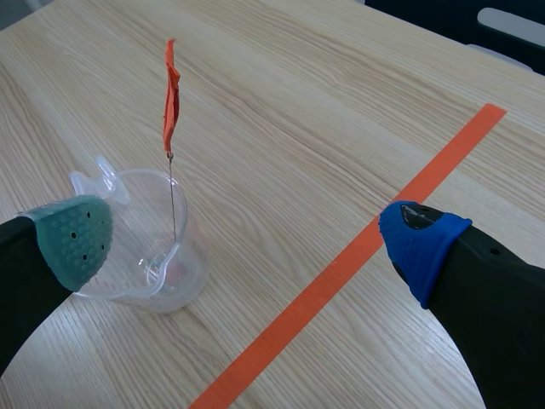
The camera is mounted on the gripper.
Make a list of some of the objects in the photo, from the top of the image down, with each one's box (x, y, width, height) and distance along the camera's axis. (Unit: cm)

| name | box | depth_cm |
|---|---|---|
| orange tape strip | [190, 104, 316, 305] | 26.0 |
| clear plastic measuring cup | [70, 157, 137, 155] | 30.0 |

